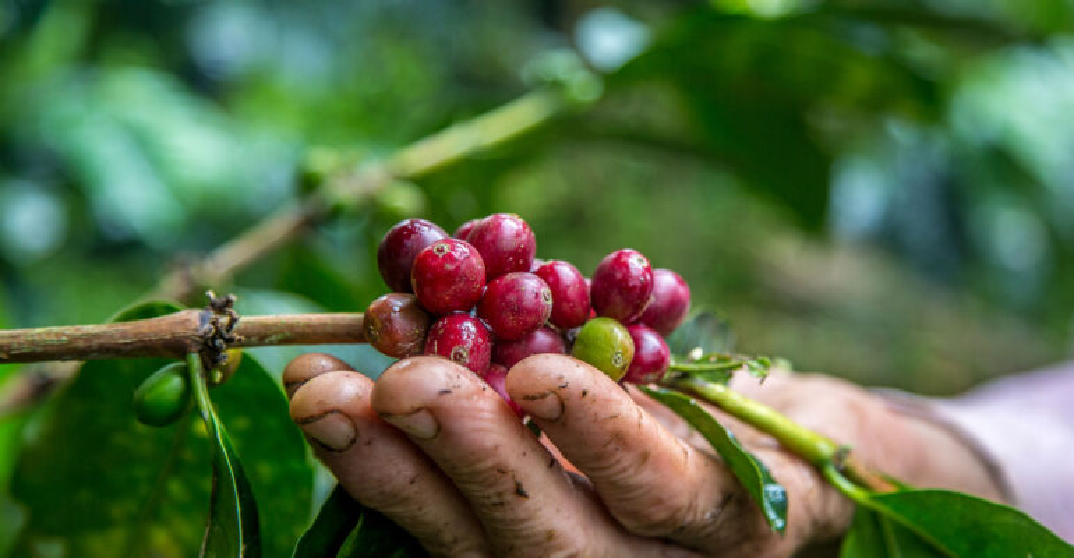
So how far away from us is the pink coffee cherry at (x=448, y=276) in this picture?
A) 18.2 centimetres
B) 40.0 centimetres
A
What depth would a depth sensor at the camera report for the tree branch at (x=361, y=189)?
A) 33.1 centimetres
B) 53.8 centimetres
A
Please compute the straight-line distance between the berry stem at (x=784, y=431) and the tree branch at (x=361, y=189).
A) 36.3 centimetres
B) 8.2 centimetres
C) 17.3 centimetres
C
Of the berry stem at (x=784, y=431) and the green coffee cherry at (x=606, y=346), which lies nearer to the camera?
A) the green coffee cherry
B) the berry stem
A
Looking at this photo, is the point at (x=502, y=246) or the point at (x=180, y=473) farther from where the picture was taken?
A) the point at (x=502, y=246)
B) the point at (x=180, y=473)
B
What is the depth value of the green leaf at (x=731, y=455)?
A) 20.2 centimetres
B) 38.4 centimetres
A
